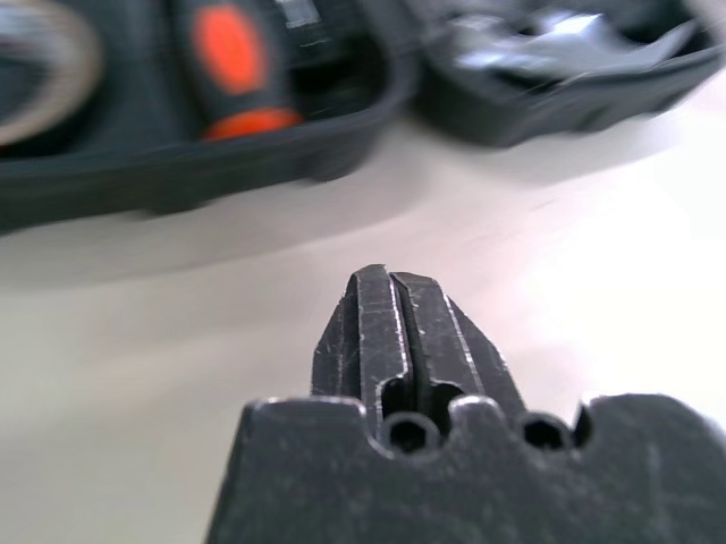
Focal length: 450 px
Camera distance of the surface at (222, 107)? Give it in cm.
roughly 12.6 cm
Camera distance of the surface at (450, 303)? Give it in cm.
roughly 7.8 cm
Camera distance of the surface at (425, 331)? Give it in cm.
roughly 7.1 cm
Camera distance of the surface at (601, 91)? Give it in cm.
roughly 16.7 cm
Camera distance of the surface at (275, 37)? Give it in cm.
roughly 14.0 cm
Camera distance of the surface at (338, 340)? Give it in cm.
roughly 7.2 cm
Need depth of the surface at (492, 119) from the camera. Give it in cm.
roughly 15.7 cm
Report the point-to-point distance between the surface at (222, 107) and the surface at (492, 119). Give it in cm.
roughly 9.1 cm
